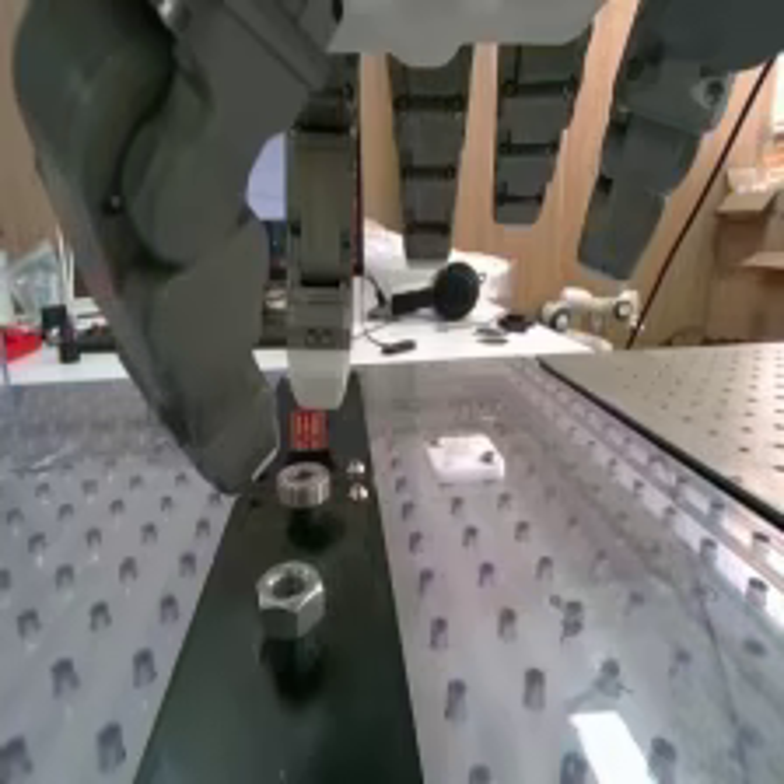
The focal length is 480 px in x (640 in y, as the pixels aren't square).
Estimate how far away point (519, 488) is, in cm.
24.7
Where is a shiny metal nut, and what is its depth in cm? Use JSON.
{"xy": [292, 600], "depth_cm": 13.5}
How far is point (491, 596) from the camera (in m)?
0.175
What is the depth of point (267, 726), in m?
0.123
